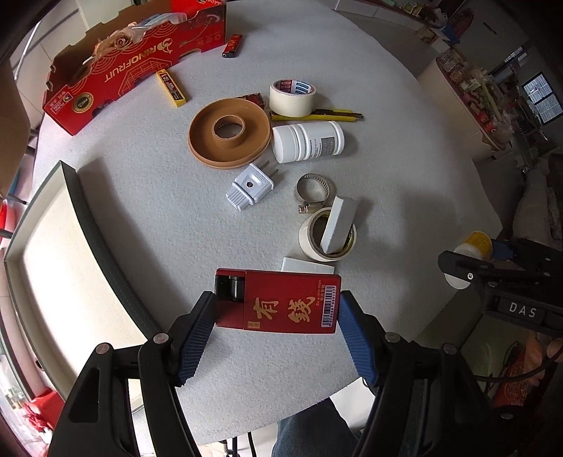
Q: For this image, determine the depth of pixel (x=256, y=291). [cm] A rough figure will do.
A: Somewhere near 11 cm.
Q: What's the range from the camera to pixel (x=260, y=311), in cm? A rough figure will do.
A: Looks like 11 cm.
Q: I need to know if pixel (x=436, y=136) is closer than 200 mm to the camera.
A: nope
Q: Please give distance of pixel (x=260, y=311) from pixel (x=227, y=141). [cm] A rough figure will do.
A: Roughly 16 cm in a straight line.
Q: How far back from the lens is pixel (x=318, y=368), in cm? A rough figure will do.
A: Approximately 20 cm.
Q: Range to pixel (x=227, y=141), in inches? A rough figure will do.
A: Roughly 7 in.
